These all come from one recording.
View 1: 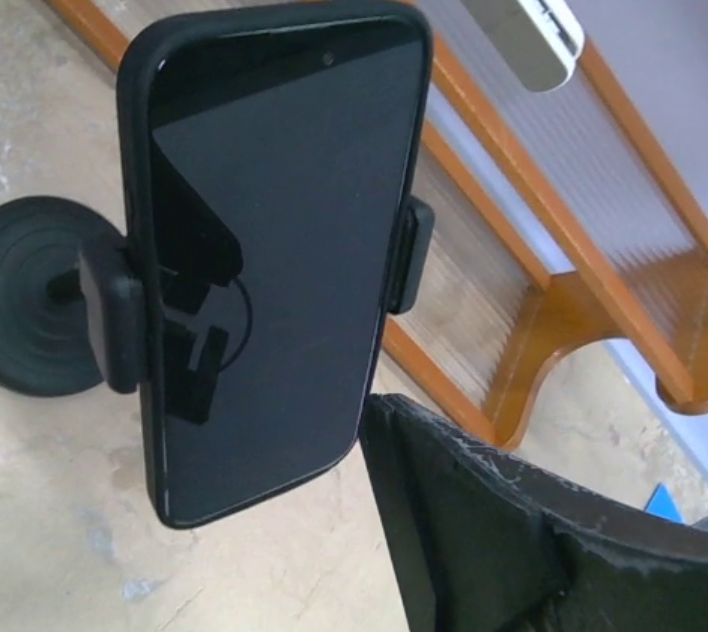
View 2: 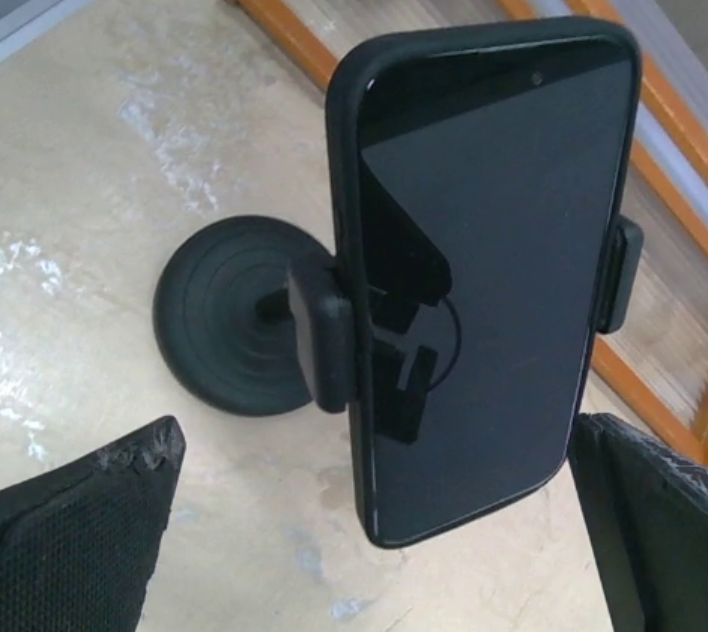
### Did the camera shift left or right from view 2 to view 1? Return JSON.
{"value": "right"}

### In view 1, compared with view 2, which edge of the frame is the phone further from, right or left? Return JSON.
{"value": "right"}

